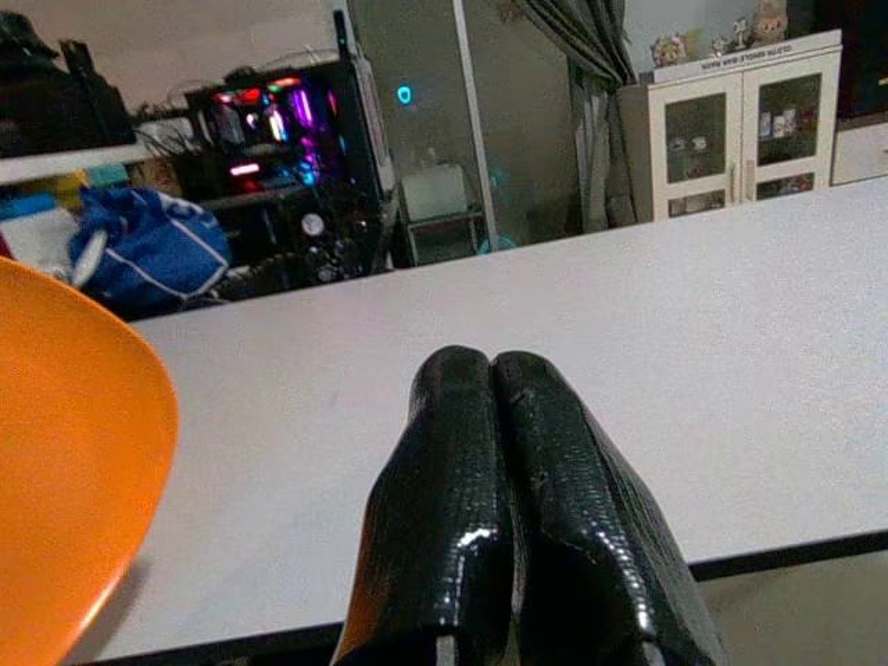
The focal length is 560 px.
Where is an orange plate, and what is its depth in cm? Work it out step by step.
Pixel: (88, 398)
Opposite edges: (88, 300), (88, 623)
Size in the image = 623 - 300 = 323 px
Real size: about 17.7 cm
Depth = focal length * real size / size in the image = 560 * 17.7 / 323 = 30.7 cm
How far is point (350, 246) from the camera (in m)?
1.253
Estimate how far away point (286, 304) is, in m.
0.880
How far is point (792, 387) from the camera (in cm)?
39.0
